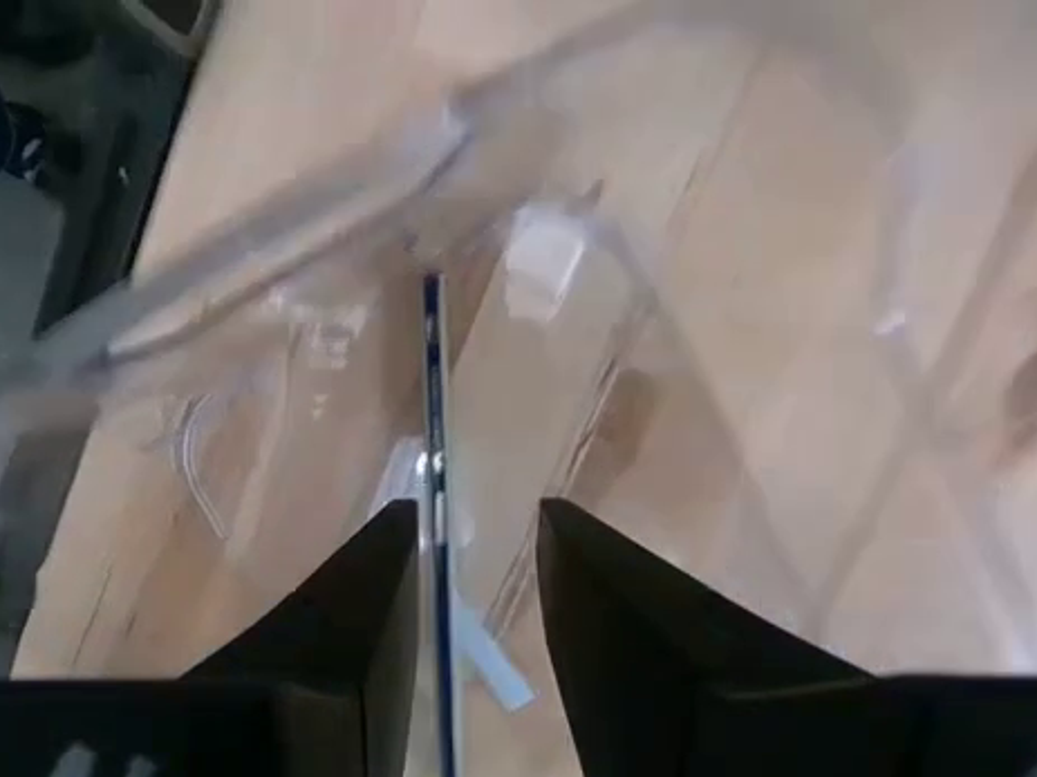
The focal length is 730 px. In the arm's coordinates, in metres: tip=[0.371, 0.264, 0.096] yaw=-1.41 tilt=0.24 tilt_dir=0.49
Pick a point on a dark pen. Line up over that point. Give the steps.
Dark pen: at (431, 426)
Where the gripper would land: (481, 421)
Error right in the image: about -0.014 m
Error up in the image: about -0.002 m
Image right, in the arm's axes = (cos(yaw), sin(yaw)) = (cos(-1.41), sin(-1.41)) = (0.160, -0.987)
Image up, in the arm's axes = (-sin(yaw), cos(yaw)) = (0.987, 0.160)
Move = error right * image right + error up * image up = -0.014 * (0.160, -0.987) + (-0.002) * (0.987, 0.160) = (-0.004, 0.013) m
Target = tip + move = (0.371, 0.264) + (-0.004, 0.013) = (0.367, 0.277) m
Distance to move = sqrt((-0.004)^2 + 0.013^2) = 0.014 m
Already lined up (within 0.02 m)? 0.014 < 0.02, so yes
